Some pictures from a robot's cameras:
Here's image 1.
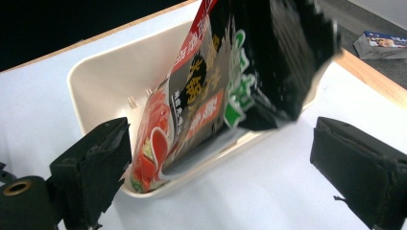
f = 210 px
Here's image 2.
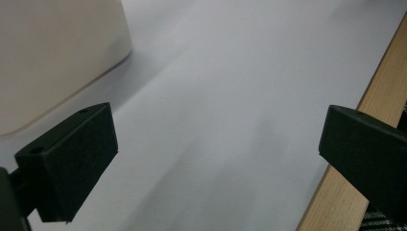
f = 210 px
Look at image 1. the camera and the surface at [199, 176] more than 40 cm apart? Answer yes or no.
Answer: no
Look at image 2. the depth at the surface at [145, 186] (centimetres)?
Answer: 13.0
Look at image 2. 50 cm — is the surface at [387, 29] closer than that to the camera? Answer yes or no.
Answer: yes
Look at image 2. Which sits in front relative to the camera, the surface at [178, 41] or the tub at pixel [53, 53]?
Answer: tub at pixel [53, 53]
